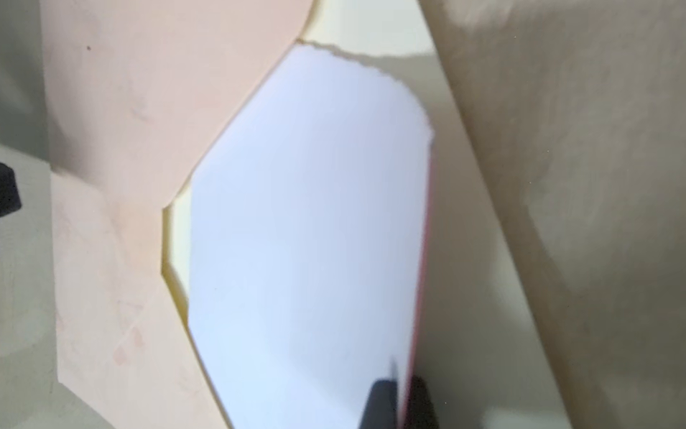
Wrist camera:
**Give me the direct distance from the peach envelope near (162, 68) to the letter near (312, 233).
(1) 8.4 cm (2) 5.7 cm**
2

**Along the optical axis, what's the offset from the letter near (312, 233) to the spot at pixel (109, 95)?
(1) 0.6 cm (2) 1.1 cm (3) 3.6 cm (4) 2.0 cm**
3

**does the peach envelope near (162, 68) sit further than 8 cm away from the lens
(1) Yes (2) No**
1

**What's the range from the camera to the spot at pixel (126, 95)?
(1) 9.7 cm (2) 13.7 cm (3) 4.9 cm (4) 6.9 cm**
2

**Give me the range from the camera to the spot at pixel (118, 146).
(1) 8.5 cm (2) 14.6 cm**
2

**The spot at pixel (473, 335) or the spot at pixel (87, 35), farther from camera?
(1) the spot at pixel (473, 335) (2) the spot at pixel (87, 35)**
2

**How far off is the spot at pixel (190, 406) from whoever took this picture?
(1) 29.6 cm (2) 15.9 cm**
2

